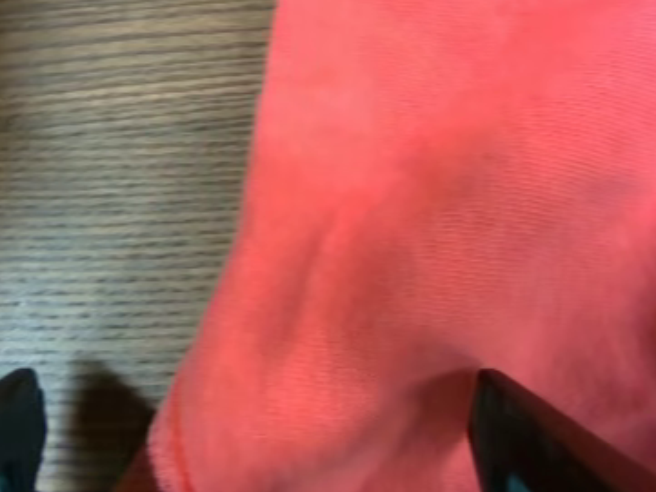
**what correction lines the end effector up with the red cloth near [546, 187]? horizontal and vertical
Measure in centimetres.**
right by 5.4 centimetres; up by 2.5 centimetres

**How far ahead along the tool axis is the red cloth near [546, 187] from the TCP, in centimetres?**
2.8 centimetres

